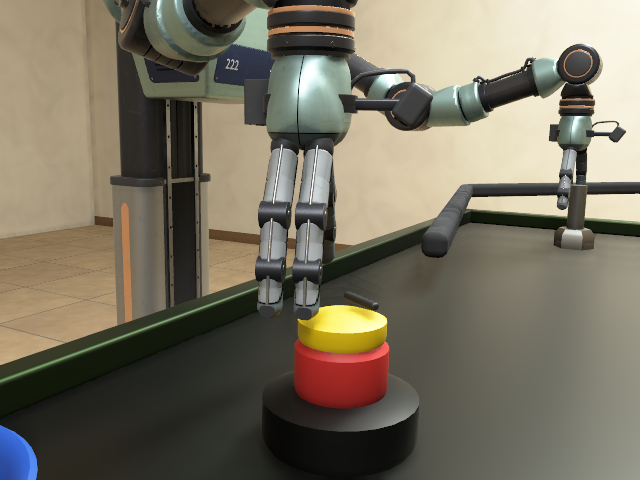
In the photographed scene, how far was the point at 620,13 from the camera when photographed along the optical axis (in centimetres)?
413.2

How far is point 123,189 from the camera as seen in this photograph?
1.196 meters

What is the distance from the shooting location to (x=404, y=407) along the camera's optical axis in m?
0.385

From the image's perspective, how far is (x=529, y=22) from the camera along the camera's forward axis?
173.92 inches

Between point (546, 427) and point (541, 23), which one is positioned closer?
point (546, 427)

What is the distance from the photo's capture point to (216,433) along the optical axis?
41.4cm

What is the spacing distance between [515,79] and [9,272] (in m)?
4.394

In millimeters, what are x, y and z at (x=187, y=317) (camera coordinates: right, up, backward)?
(-126, -74, -585)

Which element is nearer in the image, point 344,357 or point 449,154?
point 344,357

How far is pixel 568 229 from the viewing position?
1.123 m

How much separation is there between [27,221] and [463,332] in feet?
20.892

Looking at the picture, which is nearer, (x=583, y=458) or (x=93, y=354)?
(x=583, y=458)

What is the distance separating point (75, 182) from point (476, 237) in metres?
6.208

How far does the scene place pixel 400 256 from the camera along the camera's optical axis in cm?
102.6

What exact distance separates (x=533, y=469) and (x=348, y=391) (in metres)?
0.123

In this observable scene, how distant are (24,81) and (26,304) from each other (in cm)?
318.3

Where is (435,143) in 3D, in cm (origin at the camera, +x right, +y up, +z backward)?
(91.9, 76.8, -488.2)

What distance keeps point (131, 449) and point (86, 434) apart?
0.040m

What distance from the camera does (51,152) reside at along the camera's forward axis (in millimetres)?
6354

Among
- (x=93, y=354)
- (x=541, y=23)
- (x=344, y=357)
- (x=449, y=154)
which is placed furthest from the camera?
(x=449, y=154)

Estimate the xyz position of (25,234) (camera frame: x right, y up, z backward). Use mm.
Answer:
(-2970, 55, -6185)

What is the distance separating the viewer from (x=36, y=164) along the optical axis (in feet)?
20.392

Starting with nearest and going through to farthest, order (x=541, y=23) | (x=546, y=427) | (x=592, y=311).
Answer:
(x=546, y=427), (x=592, y=311), (x=541, y=23)
